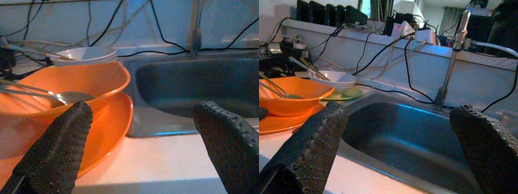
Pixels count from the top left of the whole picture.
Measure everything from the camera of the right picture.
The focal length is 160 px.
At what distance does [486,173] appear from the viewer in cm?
7.2

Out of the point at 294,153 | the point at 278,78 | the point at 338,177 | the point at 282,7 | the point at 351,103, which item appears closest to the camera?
the point at 294,153

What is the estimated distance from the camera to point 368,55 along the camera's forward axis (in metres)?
0.709

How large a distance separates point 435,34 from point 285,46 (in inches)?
26.42

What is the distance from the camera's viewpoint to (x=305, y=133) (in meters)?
0.064

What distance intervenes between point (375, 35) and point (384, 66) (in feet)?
0.434

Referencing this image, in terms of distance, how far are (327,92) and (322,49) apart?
0.474 metres

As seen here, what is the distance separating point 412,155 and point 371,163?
0.346 m

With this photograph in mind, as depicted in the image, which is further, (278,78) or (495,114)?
(495,114)

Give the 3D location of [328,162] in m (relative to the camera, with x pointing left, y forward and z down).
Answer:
(0.027, 0.074, 0.031)

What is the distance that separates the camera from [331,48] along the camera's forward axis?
782 mm

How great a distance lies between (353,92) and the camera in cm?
57.1

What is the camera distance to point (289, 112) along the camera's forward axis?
34.3 cm

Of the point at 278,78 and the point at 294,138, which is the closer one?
the point at 294,138

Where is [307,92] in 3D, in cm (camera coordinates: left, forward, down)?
(22.1, 44.7, -0.6)

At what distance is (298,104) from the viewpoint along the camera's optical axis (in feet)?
1.065

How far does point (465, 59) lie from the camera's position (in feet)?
1.898
